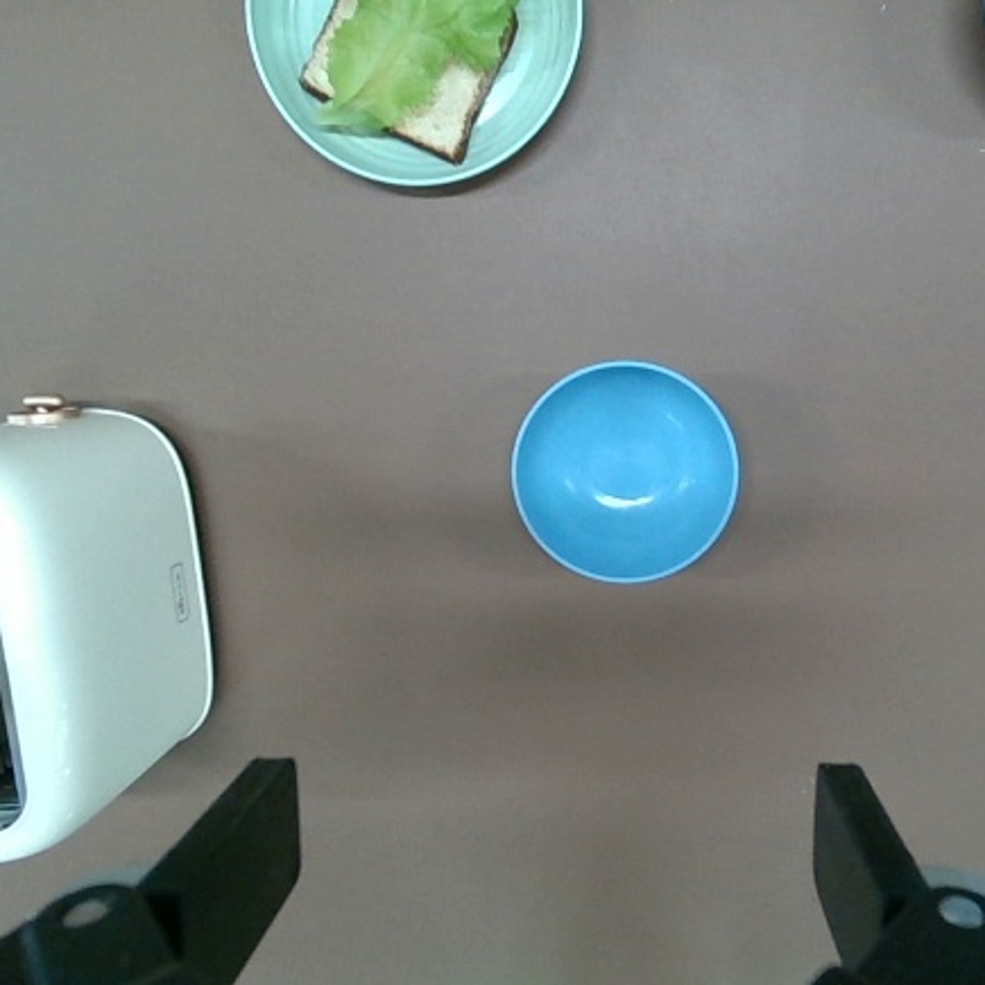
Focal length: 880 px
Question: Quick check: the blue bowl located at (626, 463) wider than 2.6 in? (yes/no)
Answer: Yes

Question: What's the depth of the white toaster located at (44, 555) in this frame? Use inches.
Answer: 16.9 in

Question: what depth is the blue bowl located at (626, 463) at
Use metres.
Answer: 0.559 m

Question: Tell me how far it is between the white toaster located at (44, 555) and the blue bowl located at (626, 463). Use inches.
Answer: 12.6 in

